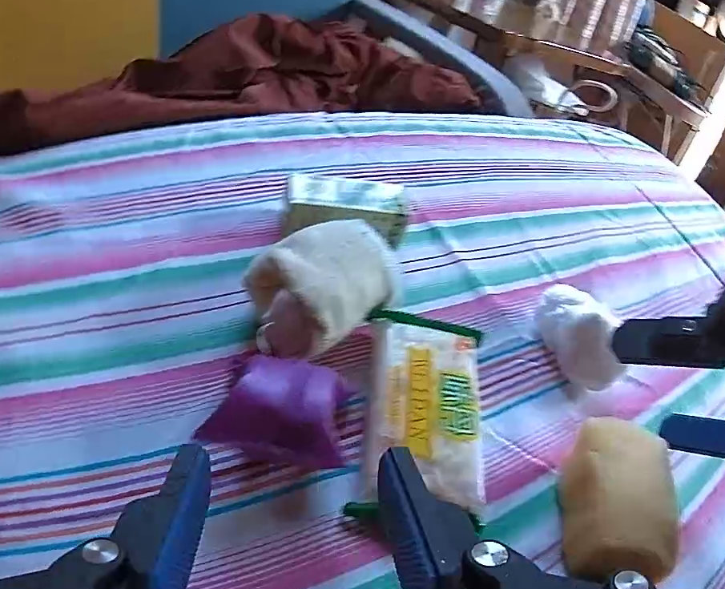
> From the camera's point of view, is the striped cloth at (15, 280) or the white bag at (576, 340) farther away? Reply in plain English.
The white bag is further away.
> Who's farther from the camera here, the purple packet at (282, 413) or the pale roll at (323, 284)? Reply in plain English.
It's the pale roll.
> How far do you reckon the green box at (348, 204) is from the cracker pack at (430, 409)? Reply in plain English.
Best guess: 130 mm.
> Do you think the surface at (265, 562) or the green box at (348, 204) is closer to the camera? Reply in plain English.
Closer: the surface at (265, 562)
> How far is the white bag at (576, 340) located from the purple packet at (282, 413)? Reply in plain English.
That's roughly 175 mm.
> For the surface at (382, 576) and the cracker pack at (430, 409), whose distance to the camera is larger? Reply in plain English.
The cracker pack at (430, 409) is more distant.
